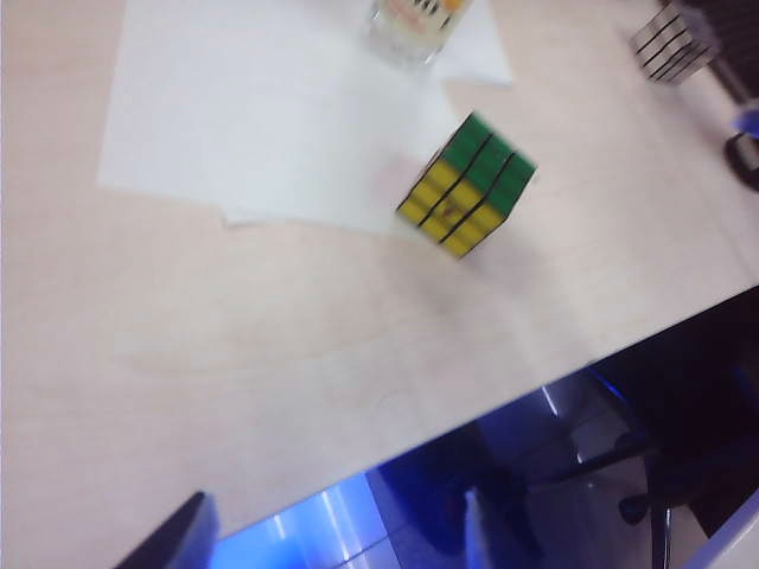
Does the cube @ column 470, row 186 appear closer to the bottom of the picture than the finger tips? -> no
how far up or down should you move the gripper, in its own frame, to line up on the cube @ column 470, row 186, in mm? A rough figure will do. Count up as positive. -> -26
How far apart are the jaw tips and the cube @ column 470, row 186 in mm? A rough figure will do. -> 258
